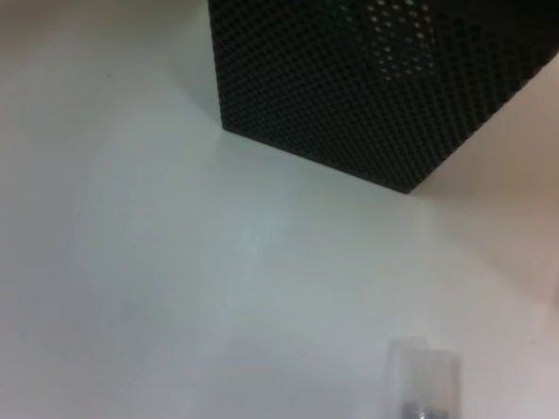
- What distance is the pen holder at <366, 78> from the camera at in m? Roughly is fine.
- 0.14 m.
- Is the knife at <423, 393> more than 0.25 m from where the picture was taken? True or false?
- False.
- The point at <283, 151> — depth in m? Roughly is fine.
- 0.20 m.
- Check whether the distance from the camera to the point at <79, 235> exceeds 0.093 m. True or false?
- True.
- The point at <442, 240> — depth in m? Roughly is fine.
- 0.20 m.
